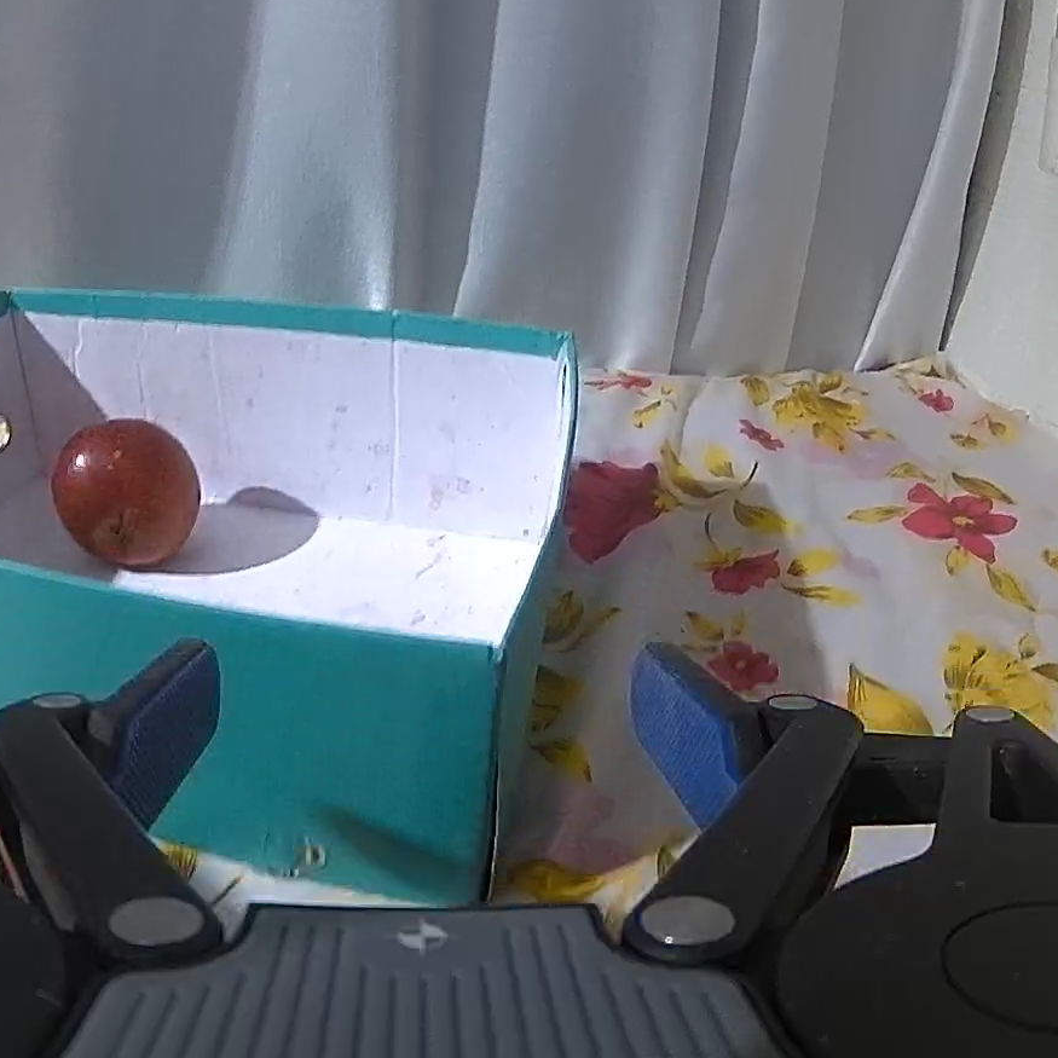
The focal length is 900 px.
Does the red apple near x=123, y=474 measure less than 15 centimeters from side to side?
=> yep
